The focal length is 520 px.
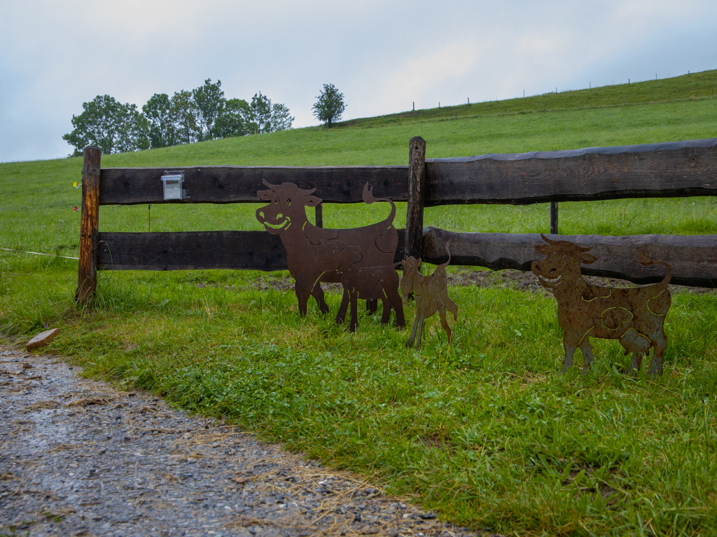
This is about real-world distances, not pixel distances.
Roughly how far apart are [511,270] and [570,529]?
570 centimetres

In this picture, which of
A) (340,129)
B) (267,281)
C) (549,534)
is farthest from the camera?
(340,129)

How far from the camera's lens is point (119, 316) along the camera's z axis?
564cm

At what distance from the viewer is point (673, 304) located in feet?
17.6

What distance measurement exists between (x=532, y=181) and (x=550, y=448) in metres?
3.02

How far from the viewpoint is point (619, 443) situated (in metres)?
2.55

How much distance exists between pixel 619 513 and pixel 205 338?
3526 mm

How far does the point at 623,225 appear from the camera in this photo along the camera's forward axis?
9.42 meters

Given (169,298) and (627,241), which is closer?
(627,241)

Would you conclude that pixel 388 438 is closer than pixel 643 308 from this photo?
Yes

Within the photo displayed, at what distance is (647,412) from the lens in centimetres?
296

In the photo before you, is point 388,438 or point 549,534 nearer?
point 549,534

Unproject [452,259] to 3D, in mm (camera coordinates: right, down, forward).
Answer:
(1004, -100, 5550)

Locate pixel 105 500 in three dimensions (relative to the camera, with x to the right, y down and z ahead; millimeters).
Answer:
(-1170, 1074, 2422)

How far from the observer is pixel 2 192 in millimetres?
26631

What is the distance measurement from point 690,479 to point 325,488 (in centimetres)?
165

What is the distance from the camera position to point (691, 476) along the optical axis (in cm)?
230

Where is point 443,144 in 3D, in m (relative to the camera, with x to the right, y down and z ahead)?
(4.93, -7.25, 30.22)

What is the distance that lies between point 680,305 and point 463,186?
2.48 metres

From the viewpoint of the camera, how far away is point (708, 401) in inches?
120

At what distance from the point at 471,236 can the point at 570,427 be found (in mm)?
2815

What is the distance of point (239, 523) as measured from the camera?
2.23m

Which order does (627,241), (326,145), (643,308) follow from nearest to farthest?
(643,308)
(627,241)
(326,145)
